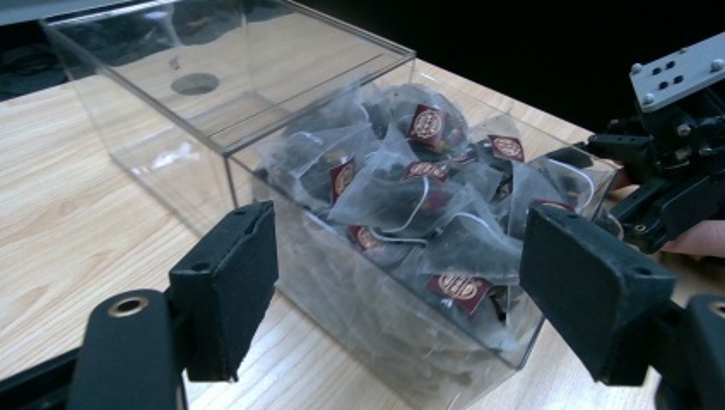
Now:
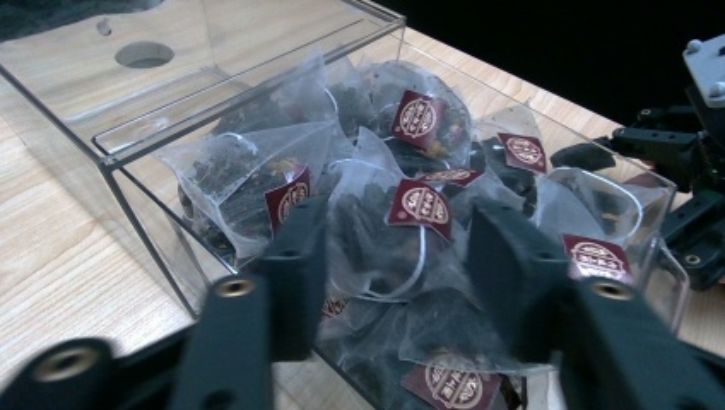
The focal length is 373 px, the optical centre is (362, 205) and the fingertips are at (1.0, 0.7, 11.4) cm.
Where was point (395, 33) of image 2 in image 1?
[408, 63]
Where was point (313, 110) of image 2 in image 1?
[352, 118]
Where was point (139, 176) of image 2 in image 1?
[242, 161]
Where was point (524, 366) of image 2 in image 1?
[505, 276]
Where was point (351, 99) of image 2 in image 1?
[376, 113]
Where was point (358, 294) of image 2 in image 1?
[390, 237]
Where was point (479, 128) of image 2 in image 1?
[474, 133]
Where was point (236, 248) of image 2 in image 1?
[311, 205]
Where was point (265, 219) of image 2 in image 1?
[328, 189]
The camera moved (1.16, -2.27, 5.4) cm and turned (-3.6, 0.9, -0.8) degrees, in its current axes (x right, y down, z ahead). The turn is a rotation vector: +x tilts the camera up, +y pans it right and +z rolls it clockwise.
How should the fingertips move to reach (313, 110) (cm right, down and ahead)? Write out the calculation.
Match in image 1: (352, 118)
Lens distortion: small
Corrected for the turn = (352, 118) rotated by (3.6, -0.9, 0.8) degrees = (347, 93)
Parallax in x = 347 - 313 = 34 px
Pixels from centre = 347 - 362 = -15 px
Depth = (focal length · move right - pixels from centre · move ahead) / parallax = (373 · 1.16 - (-15) · 5.4) / 34 = (432.68 - (-81)) / 34 = 513.68 / 34 = 15.1 cm
Right of the camera = (x - centre x) · depth / focal length = (313 - 362) · 15.1 / 373 = -2.0 cm
Down from the camera = (y - centre y) · depth / focal length = (110 - 205) · 15.1 / 373 = -3.8 cm
Offset = (right, down, depth) - fingertips = (-2.0, -3.8, 15.1) - (1.0, 0.7, 11.4) = (-3.0, -4.5, 3.7) cm
Between the fingers? no
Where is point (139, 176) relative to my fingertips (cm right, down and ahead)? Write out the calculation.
Match in image 1: (242, 161)
Lens distortion: small
Corrected for the turn = (242, 161) rotated by (3.6, -0.9, 0.8) degrees = (235, 135)
Parallax in x = 235 - 139 = 96 px
Pixels from centre = 235 - 362 = -127 px
Depth = (focal length · move right - pixels from centre · move ahead) / parallax = (373 · 1.16 - (-127) · 5.4) / 96 = (432.68 - (-685.8)) / 96 = 1118.48 / 96 = 11.7 cm
Right of the camera = (x - centre x) · depth / focal length = (139 - 362) · 11.7 / 373 = -7.0 cm
Down from the camera = (y - centre y) · depth / focal length = (176 - 205) · 11.7 / 373 = -0.9 cm
Offset = (right, down, depth) - fingertips = (-7.0, -0.9, 11.7) - (1.0, 0.7, 11.4) = (-8.0, -1.6, 0.3) cm
Between the fingers? no
